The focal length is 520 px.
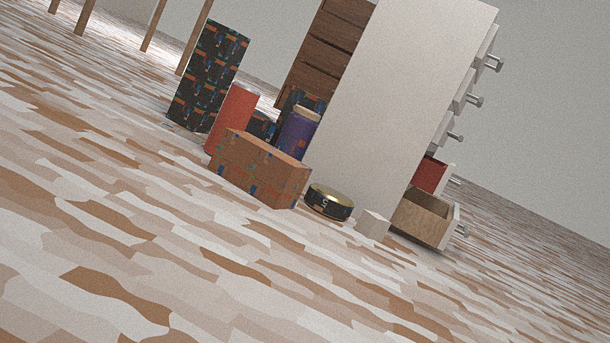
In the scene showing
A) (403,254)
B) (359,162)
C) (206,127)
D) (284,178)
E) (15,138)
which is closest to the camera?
(15,138)

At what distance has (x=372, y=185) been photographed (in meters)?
0.952

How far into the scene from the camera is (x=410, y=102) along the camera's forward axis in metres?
0.929

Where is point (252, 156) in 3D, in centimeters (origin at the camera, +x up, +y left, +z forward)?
(2.2, 7.8, 77.0)

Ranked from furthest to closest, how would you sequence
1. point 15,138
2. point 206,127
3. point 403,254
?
point 206,127 → point 403,254 → point 15,138

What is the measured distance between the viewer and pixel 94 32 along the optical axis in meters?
2.062

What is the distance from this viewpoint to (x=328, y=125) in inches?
38.30

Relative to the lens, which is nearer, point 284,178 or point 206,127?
point 284,178

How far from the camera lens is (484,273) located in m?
1.021

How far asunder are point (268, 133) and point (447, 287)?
22.29 inches

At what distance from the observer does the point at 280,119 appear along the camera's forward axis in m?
1.268

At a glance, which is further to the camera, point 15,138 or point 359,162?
point 359,162

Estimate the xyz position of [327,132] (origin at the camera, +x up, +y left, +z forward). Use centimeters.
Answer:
(7.3, -4.3, 97.4)

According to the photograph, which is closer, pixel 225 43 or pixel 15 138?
pixel 15 138

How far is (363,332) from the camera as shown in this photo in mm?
483

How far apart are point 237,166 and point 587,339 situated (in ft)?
2.163

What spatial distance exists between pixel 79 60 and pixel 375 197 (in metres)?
0.783

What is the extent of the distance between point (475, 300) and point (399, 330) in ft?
1.014

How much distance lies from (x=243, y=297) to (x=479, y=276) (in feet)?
2.178

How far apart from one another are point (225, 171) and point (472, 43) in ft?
1.565

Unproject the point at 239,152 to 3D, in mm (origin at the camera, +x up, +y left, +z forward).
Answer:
(29, 98, 779)

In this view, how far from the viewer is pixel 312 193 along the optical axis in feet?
2.843

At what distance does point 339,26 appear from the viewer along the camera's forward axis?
250.1 centimetres
